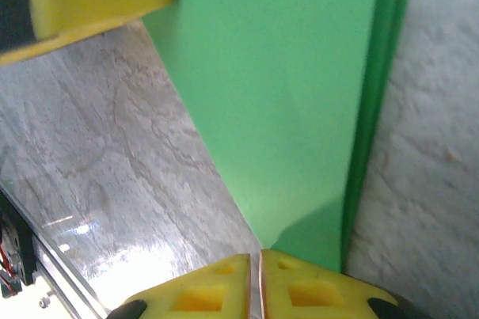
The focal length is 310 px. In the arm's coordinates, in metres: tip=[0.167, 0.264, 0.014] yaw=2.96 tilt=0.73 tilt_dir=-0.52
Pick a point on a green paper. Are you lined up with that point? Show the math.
Green paper: at (261, 42)
Going straight down, the gripper lands at: (263, 263)
Gap right in the picture ~ 0.006 m
Gap up in the picture ~ 0.064 m
Picture right, in the arm's axes = (cos(yaw), sin(yaw)) = (cos(2.96), sin(2.96)) = (-0.984, 0.181)
Picture up, in the arm's axes = (-sin(yaw), cos(yaw)) = (-0.181, -0.984)
Move = gap right * picture right + gap up * picture up = 0.006 * (-0.984, 0.181) + 0.064 * (-0.181, -0.984) = (-0.017, -0.062) m
Target = tip + move = (0.167, 0.264) + (-0.017, -0.062) = (0.150, 0.202) m
Distance to move = sqrt((-0.017)**2 + (-0.062)**2) = 0.064 m
Lined up (within 0.02 m)? 0.064 >= 0.02, so no
